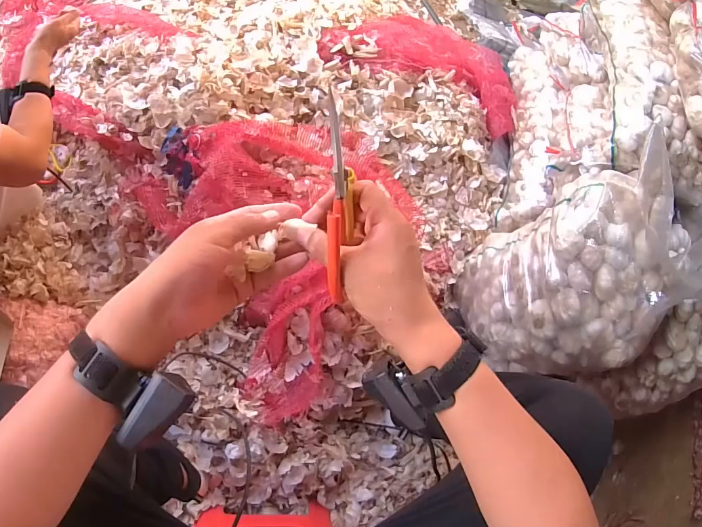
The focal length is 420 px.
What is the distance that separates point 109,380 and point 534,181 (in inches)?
36.02

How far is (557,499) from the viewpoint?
0.905 feet

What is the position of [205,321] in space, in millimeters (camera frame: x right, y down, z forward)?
(-122, 47, 333)

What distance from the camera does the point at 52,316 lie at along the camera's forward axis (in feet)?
2.02

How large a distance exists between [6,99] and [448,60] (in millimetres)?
998

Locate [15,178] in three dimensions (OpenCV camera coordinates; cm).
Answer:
(-48.3, -15.5, 47.0)

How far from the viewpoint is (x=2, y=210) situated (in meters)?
0.57

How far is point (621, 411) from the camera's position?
75.7 cm

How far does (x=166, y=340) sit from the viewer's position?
0.975 feet

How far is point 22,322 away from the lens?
22.57 inches

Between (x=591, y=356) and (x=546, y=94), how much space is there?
0.68 m

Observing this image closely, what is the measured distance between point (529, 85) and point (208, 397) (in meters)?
1.07

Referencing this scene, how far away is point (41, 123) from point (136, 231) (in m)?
0.31

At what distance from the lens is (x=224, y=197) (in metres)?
0.71

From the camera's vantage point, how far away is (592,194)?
1.813 ft

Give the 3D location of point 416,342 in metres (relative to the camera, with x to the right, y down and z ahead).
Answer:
(0.050, 0.057, 0.308)

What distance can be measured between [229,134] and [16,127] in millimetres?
366

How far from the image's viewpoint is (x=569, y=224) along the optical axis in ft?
1.82
